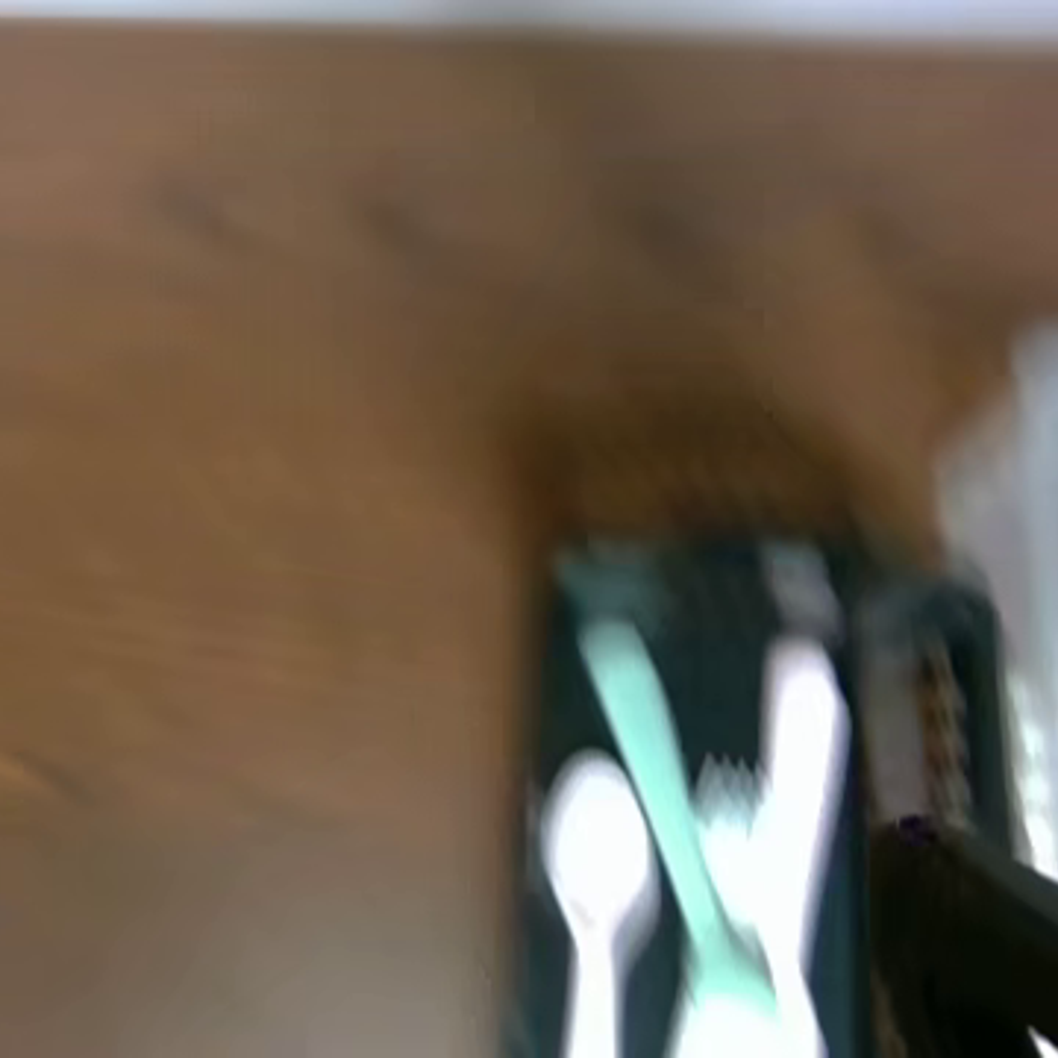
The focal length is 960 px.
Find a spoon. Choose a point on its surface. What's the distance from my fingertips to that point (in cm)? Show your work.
Where the fingertips would meet: pixel (396, 868), depth ≈ 9.5 cm
Spoon: pixel (598, 862), depth ≈ 33.2 cm
Ahead = object depth - fingertip depth = 33.2 - 9.5 = 23.7 cm
Right of the fingertips ≈ 6.8 cm
Down from the fingertips ≈ 8.2 cm
Distance = sqrt(ahead^2 + right^2 + down^2) = sqrt(23.7^2 + 6.8^2 + 8.2^2) = 26.0 cm
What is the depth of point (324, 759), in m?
0.352
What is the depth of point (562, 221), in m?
0.402
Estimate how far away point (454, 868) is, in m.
0.339
